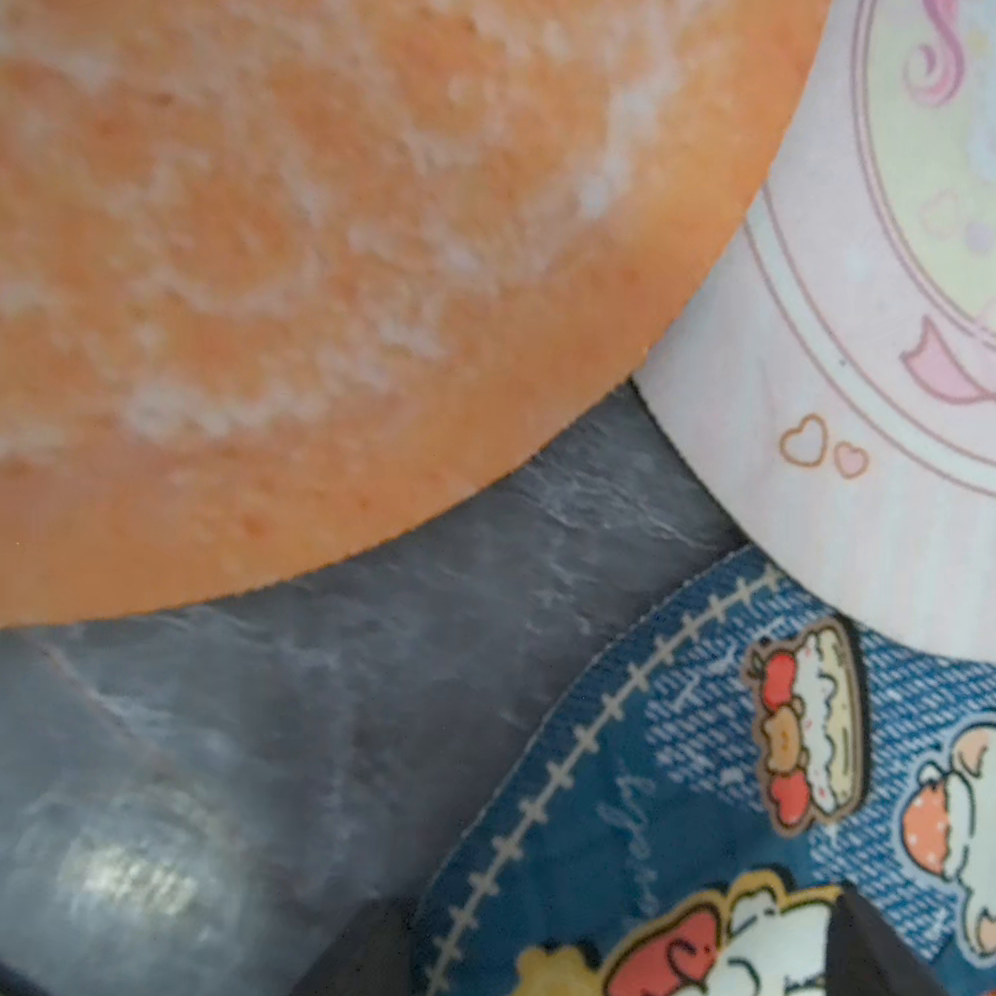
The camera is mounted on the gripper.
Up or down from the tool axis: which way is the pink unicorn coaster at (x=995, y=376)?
up

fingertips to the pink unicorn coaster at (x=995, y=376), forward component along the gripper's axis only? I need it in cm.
5.6

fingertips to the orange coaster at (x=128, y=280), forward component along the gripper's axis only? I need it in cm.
2.2

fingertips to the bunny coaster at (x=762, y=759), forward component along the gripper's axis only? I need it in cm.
1.9

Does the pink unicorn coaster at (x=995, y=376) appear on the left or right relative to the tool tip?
right

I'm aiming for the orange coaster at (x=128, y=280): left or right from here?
left

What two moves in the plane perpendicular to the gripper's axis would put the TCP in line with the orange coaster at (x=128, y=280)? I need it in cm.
5.5 to the left, 7.9 up

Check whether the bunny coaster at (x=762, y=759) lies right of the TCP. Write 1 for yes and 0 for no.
1

